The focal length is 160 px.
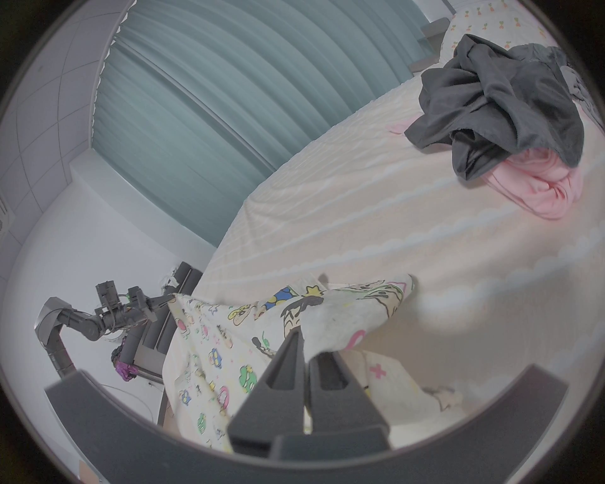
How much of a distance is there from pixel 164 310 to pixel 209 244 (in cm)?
111.4

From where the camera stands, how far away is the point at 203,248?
2.156 metres

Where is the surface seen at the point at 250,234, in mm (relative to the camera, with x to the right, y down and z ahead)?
(-202, -29, 618)

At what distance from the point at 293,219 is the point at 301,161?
0.502 m

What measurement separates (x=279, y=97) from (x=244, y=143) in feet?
1.515

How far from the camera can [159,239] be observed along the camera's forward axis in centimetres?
171.9

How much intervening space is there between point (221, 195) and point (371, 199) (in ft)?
5.661

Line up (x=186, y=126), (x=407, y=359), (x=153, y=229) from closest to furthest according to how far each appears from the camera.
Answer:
(x=407, y=359) < (x=186, y=126) < (x=153, y=229)

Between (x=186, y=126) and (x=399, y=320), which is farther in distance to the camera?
(x=186, y=126)

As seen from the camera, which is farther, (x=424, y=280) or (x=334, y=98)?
(x=334, y=98)

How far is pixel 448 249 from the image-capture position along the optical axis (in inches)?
5.02

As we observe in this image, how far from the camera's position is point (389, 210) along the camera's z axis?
21.2 cm

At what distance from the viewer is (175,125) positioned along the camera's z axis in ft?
3.354

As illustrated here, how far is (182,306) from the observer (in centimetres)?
34.3

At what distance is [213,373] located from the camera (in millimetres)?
250

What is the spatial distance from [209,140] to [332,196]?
142.6 centimetres

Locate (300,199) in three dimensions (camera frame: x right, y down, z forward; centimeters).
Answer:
(-0.6, -12.2, 46.5)

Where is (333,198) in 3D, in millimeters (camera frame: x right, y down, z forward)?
(67, -93, 340)

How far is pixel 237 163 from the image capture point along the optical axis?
1.322 meters

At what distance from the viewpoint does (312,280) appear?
22.3cm

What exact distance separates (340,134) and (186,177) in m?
1.624

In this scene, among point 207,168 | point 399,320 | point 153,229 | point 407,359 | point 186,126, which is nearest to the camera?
point 407,359

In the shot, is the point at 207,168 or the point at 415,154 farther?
the point at 207,168
